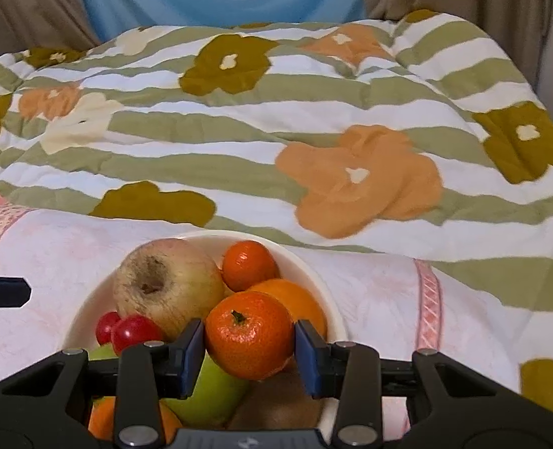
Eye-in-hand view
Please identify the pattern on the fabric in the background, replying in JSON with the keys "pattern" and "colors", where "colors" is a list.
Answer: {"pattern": "wavy stripes with large flowers", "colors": ["green", "white", "orange", "brown"]}
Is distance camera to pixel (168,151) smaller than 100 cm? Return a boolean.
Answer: true
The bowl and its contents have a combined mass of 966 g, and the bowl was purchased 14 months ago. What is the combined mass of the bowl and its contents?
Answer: The combined mass of the bowl and its contents is 966 g.
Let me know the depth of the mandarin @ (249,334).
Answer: 12.8 cm
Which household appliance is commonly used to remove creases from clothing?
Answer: A clothes iron
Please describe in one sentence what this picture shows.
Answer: A black gripper holds an item of produce above a bowl containing several others, with a patterned fabric behind it.
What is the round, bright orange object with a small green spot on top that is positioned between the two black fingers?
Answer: It is a citrus fruit that resembles a mandarin.
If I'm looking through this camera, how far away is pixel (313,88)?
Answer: 71.2 cm
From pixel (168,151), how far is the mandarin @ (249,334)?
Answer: 65.4 cm
